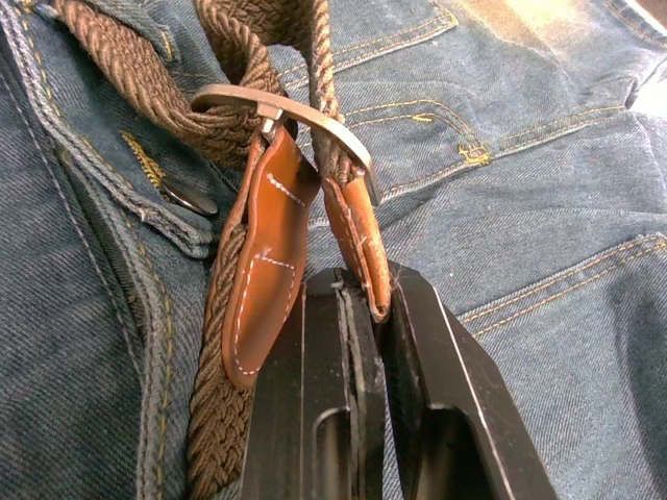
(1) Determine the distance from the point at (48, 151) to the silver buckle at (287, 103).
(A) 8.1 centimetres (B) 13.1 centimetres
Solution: A
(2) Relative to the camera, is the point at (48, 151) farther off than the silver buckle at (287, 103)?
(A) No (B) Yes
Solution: B
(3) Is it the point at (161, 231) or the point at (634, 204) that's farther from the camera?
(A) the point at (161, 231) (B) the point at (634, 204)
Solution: B
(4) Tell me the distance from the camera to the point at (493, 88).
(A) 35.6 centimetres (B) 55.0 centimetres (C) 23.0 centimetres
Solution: C
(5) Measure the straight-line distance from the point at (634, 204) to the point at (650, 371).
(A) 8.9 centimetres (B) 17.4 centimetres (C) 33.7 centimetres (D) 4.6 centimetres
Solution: A
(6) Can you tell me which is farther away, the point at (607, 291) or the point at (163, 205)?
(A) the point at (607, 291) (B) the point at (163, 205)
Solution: A
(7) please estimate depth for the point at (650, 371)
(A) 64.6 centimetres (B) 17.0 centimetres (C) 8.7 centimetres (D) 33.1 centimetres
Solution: B
